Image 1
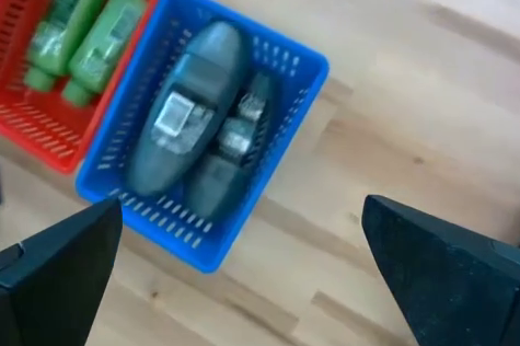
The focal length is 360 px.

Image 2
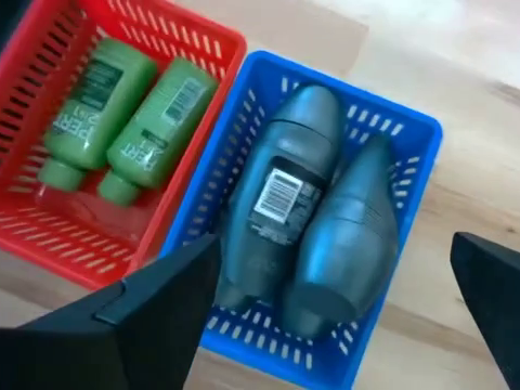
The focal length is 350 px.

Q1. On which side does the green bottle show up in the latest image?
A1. left

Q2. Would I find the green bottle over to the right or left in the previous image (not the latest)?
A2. left

